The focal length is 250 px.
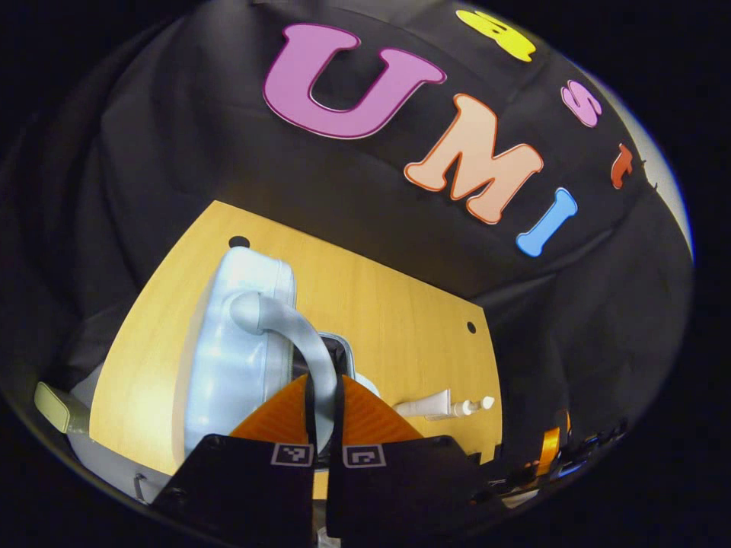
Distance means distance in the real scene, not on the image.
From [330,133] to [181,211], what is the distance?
20.53 inches

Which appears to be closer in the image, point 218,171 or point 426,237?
point 218,171

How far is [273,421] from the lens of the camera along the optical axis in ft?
0.27

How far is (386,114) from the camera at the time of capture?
0.39 metres

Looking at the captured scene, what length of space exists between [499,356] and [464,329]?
0.32 metres

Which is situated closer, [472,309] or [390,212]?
[390,212]

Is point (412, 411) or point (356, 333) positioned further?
point (356, 333)

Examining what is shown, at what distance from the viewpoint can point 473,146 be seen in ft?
1.47

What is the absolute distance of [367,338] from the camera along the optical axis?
1.900 ft

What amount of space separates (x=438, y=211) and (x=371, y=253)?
251 mm

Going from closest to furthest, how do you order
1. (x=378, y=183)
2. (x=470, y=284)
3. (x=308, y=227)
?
(x=378, y=183) < (x=308, y=227) < (x=470, y=284)

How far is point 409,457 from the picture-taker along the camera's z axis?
0.06m

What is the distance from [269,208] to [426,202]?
415 millimetres

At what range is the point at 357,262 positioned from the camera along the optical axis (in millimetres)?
747

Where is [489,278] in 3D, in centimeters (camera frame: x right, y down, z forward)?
(46.0, 1.5, 82.1)

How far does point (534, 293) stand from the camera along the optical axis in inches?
33.30

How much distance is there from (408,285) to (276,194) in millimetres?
520

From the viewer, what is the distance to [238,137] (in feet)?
1.39

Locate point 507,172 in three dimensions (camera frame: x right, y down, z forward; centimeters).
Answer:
(37.4, -29.1, 49.7)

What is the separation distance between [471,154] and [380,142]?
0.22 metres

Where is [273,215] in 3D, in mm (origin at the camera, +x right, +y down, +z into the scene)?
(-250, -187, 625)

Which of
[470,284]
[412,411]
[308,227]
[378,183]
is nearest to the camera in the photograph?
[412,411]

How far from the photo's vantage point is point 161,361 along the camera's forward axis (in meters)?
0.29
